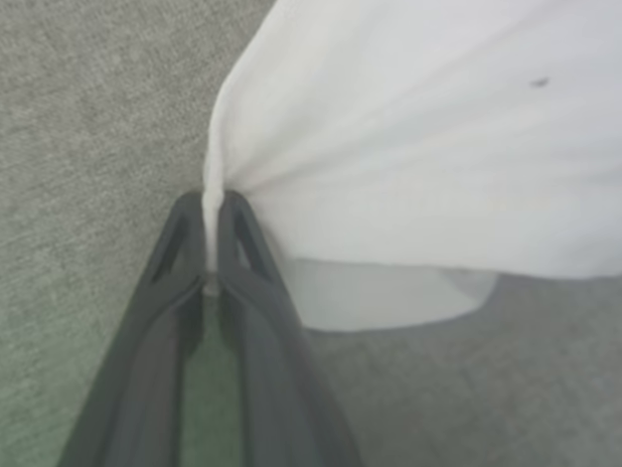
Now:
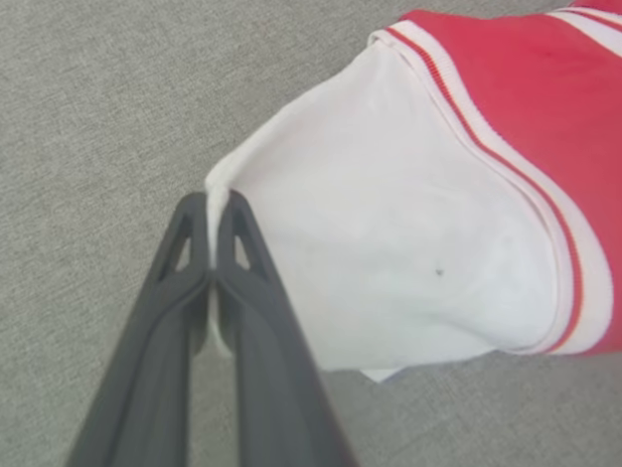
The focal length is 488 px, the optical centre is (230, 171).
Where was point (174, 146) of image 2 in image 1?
out of view
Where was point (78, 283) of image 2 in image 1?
out of view
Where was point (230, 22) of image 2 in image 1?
out of view
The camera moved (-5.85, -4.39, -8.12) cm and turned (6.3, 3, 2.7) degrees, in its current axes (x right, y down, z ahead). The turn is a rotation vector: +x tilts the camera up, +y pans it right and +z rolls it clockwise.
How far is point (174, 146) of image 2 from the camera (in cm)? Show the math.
In image 1: out of view, so can't triangulate
Estimated depth ~ 20.8 cm
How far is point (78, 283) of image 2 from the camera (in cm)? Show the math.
In image 1: out of view, so can't triangulate
Estimated depth ~ 18.6 cm
